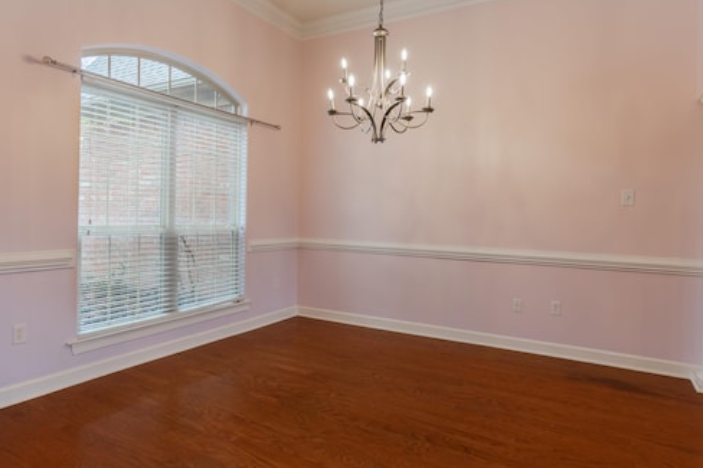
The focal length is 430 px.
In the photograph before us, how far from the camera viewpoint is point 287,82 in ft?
15.8

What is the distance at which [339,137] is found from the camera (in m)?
4.77

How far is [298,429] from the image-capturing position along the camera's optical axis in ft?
8.11

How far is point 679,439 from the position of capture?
2.42 meters

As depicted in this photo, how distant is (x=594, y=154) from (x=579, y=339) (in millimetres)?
1557

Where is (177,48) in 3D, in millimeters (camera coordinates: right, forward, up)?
(-1446, 3545, 1549)

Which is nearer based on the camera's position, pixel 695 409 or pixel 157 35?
pixel 695 409

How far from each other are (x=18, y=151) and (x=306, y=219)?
2872 millimetres

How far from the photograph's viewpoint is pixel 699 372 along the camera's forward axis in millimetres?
3228

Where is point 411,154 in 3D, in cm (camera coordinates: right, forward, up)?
(61, 439, 81)

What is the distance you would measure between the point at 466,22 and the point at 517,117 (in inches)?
41.7

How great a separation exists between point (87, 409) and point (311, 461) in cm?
150

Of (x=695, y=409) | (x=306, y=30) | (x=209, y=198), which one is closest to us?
(x=695, y=409)

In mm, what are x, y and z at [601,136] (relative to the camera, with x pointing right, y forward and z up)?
(2063, 3569, 813)

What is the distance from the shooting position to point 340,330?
14.9ft

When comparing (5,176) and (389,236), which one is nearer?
(5,176)

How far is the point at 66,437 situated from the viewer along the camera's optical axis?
2332mm

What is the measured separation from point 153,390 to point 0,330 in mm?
974

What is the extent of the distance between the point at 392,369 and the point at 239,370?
119cm

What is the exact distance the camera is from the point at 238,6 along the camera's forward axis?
13.5 feet

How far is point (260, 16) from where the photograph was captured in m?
4.37

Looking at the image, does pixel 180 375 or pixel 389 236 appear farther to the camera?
pixel 389 236

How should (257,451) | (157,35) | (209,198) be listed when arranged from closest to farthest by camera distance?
1. (257,451)
2. (157,35)
3. (209,198)
